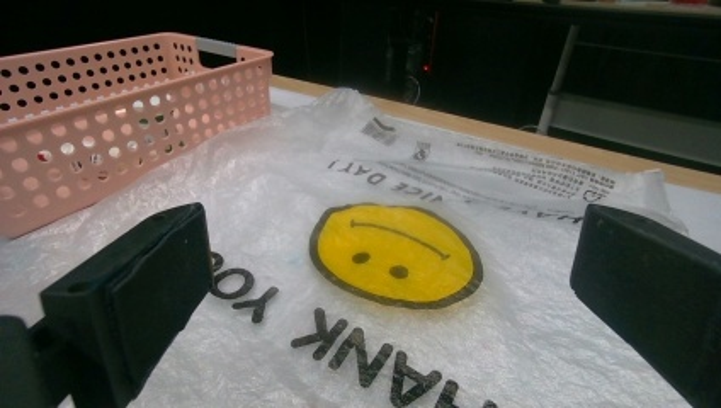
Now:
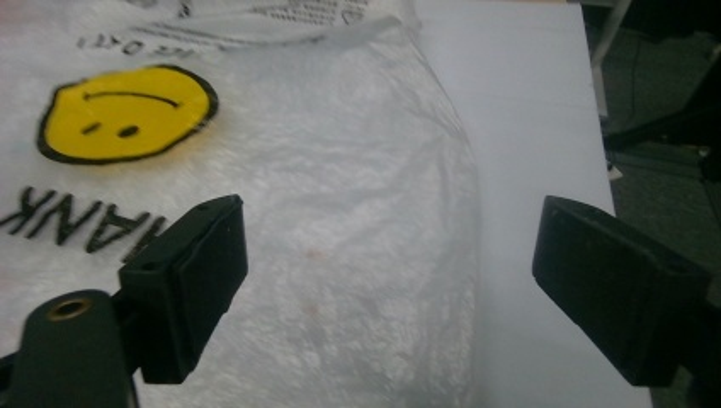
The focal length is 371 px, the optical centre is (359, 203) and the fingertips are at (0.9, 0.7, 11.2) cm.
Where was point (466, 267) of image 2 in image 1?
out of view
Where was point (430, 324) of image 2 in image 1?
out of view
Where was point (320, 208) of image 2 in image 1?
out of view
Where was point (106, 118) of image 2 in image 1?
[374, 251]
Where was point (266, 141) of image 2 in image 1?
[540, 319]
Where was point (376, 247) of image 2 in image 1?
out of view
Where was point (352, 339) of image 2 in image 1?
out of view
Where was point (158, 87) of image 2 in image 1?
[422, 232]
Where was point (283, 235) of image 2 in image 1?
out of view
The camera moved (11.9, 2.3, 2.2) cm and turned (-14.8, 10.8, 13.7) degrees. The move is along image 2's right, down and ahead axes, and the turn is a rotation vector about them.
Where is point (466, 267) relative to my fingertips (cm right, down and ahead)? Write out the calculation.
Same point in image 1: out of view, so can't triangulate
Depth by eye ≈ 15.0 cm
Right of the camera = (x - centre x) · depth / focal length = (466 - 359) · 15.0 / 371 = 4.3 cm
Down from the camera = (y - centre y) · depth / focal length = (267 - 203) · 15.0 / 371 = 2.6 cm
Offset = (right, down, depth) - fingertips = (4.3, 2.6, 15.0) - (0.9, 0.7, 11.2) = (3.4, 1.9, 3.8) cm
Would closing now pinch that exact spot? no
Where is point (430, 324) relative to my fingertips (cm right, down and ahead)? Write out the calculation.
Same point in image 1: out of view, so can't triangulate
Depth by eye ≈ 13.5 cm
Right of the camera = (x - centre x) · depth / focal length = (430 - 359) · 13.5 / 371 = 2.6 cm
Down from the camera = (y - centre y) · depth / focal length = (324 - 203) · 13.5 / 371 = 4.4 cm
Offset = (right, down, depth) - fingertips = (2.6, 4.4, 13.5) - (0.9, 0.7, 11.2) = (1.7, 3.7, 2.3) cm
Would closing now pinch that exact spot? no
